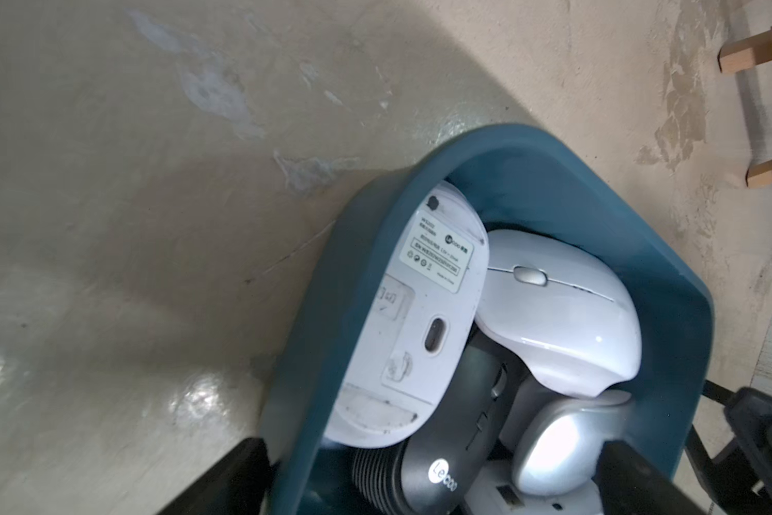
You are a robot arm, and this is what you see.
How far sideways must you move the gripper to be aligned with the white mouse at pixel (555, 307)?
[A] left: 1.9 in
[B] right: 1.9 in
[B]
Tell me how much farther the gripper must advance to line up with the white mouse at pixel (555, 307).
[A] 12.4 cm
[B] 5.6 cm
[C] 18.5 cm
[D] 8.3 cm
[B]
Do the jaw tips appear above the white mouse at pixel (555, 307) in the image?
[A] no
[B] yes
[A]
